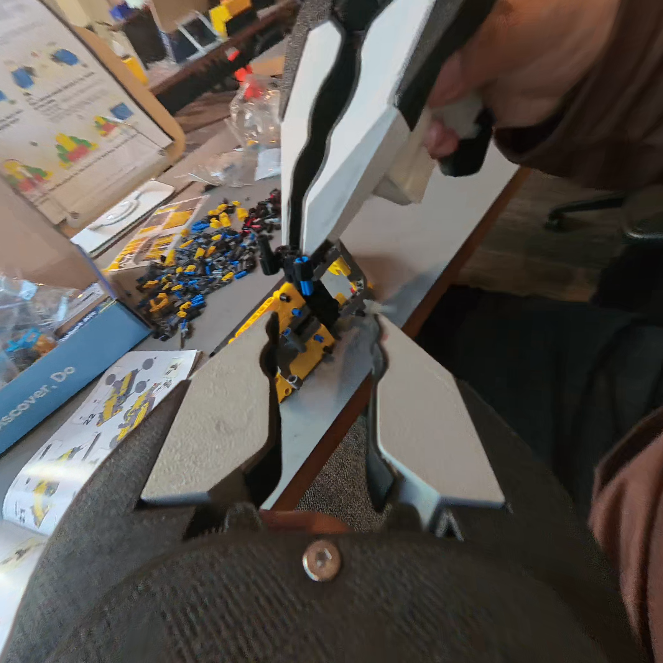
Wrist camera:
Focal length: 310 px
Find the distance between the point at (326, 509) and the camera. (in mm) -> Looks like 828 mm.
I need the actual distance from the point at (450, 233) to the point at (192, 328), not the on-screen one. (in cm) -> Somewhere around 30.0 cm.
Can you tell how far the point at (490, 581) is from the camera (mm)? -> It's 46 mm away.
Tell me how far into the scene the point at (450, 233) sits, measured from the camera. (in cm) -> The point at (450, 233) sits about 32.3 cm away.
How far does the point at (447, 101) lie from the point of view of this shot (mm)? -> Looks like 149 mm.
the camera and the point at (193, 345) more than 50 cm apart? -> no
